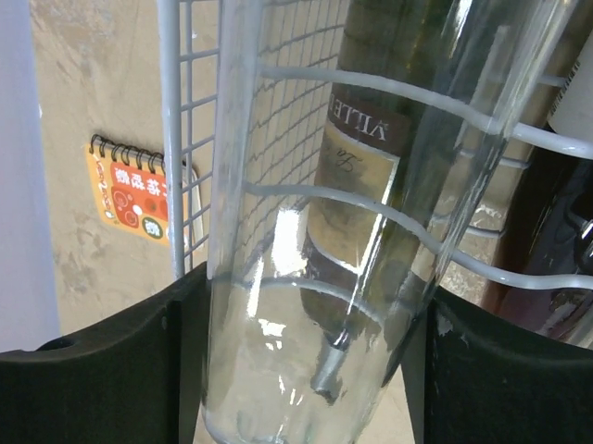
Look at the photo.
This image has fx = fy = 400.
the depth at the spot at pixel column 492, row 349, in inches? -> 2.7in.
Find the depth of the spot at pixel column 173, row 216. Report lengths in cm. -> 11.7cm from the camera.
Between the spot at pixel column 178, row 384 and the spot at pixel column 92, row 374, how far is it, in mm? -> I'd say 43mm.
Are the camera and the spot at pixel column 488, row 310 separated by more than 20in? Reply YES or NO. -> NO
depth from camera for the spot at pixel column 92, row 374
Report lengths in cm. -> That's 6.2cm.
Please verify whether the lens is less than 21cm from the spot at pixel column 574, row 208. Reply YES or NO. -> YES
